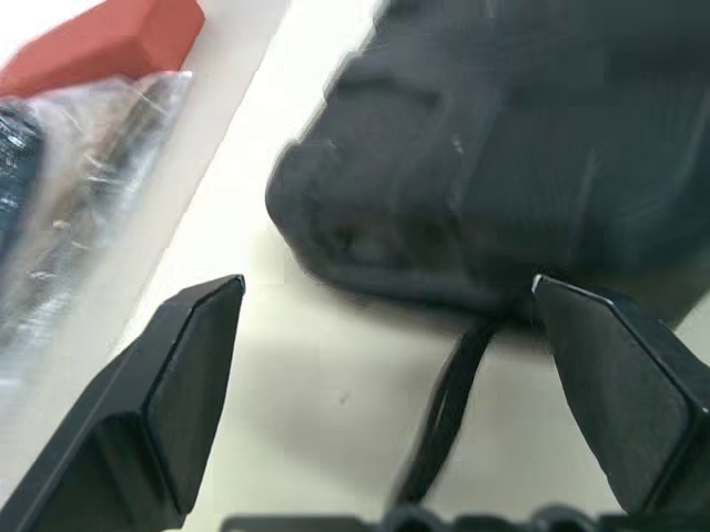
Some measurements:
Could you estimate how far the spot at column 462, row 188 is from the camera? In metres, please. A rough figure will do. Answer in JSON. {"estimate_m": 0.10}
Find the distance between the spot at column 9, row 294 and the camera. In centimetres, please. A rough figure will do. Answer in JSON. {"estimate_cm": 27}
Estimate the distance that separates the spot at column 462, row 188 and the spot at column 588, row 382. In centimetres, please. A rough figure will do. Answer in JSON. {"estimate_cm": 5}
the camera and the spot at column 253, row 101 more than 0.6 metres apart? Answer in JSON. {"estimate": false}
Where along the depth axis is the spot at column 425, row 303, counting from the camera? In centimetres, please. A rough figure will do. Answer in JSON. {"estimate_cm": 12}
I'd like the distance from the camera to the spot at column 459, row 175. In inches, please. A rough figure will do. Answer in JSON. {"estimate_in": 4}
